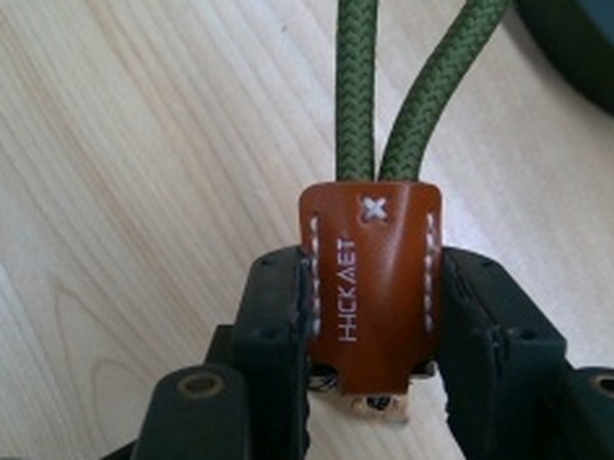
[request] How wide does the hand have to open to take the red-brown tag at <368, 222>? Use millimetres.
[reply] 21 mm
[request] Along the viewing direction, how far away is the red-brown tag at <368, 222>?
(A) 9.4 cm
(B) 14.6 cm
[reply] A
